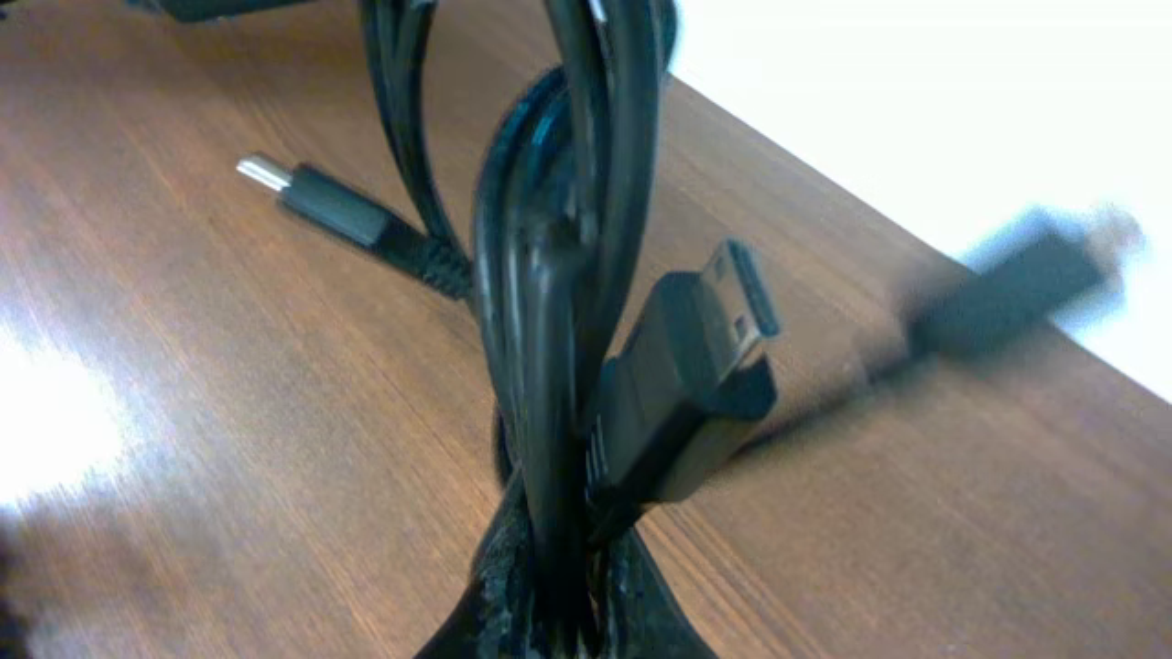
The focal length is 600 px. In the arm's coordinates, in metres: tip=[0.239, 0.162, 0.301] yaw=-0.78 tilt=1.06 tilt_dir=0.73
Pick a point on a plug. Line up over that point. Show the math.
Plug: pixel (685, 387)
Spot straight below the gripper: (579, 545)
Offset right in the image ≈ 0.009 m
Offset up in the image ≈ 0.007 m
Image right, in the arm's axes = (cos(yaw), sin(yaw)) = (cos(-0.78), sin(-0.78)) = (0.711, -0.703)
Image up, in the arm's axes = (-sin(yaw), cos(yaw)) = (0.703, 0.711)
Move = offset right × image right + offset up × image up = 0.009 × (0.711, -0.703) + 0.007 × (0.703, 0.711) = (0.011, -0.001) m
Goal = tip + move = (0.239, 0.162) + (0.011, -0.001) = (0.250, 0.161) m
Distance to move = √(0.011² + (-0.001)²) = 0.011 m
Lined up before the move (within 0.02 m)? 0.011 < 0.02, so yes
